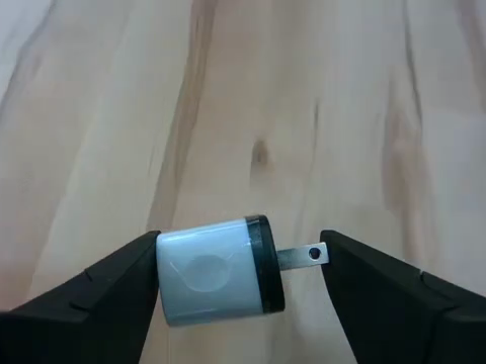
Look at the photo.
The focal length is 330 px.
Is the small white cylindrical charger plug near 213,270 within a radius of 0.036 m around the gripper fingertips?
yes
